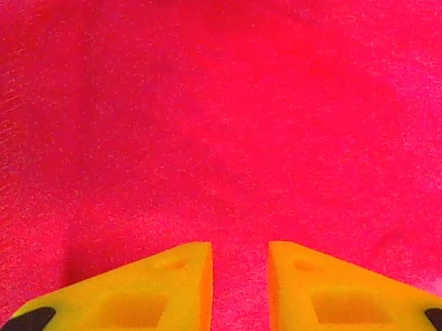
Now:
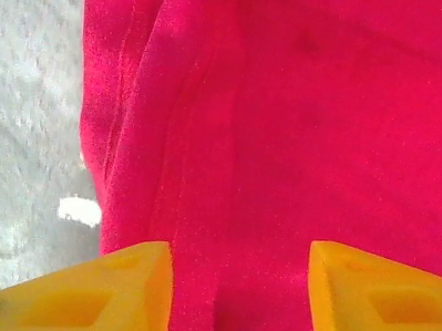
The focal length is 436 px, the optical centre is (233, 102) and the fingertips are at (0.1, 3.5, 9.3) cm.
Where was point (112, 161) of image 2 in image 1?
out of view
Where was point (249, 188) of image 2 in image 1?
[100, 138]
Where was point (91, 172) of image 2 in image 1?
out of view
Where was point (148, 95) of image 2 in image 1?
out of view
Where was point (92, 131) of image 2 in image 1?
out of view
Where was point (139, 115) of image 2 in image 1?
out of view
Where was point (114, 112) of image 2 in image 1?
out of view
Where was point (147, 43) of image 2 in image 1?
out of view
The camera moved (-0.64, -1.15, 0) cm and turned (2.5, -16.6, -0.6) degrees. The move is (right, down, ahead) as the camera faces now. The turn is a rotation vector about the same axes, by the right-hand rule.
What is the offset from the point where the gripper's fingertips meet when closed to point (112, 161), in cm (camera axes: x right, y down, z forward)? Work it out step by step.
In image 1: out of view, so can't triangulate
Estimated depth ≈ 13.5 cm
Right of the camera = (x - centre x) * depth / focal length = (112 - 233) * 13.5 / 436 = -3.7 cm
Down from the camera = (y - centre y) * depth / focal length = (161 - 102) * 13.5 / 436 = 1.8 cm
Offset = (right, down, depth) - fingertips = (-3.7, 1.8, 13.5) - (0.1, 3.5, 9.3) = (-3.8, -1.7, 4.2) cm
Is that point where the fingertips would close? no
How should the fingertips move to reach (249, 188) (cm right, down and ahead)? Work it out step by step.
In image 1: (100, 138)
Lens distortion: small
Corrected for the turn = (100, 138) rotated by (-2.5, 16.6, 0.6) degrees = (230, 155)
Parallax in y = 155 - 188 = -33 px
Pixels from centre = 155 - 102 = 53 px
Depth = (focal length * move down - pixels from centre * move ahead) / parallax = (436 * (-1.15) - 53 * 0) / (-33) = (-501.4 - 0) / (-33) = -501.4 / (-33) = 15.2 cm
Right of the camera = (x - centre x) * depth / focal length = (249 - 233) * 15.2 / 436 = 0.6 cm
Down from the camera = (y - centre y) * depth / focal length = (188 - 102) * 15.2 / 436 = 3.0 cm
Offset = (right, down, depth) - fingertips = (0.6, 3.0, 15.2) - (0.1, 3.5, 9.3) = (0.5, -0.5, 5.9) cm
Is that point where the fingertips would close? no
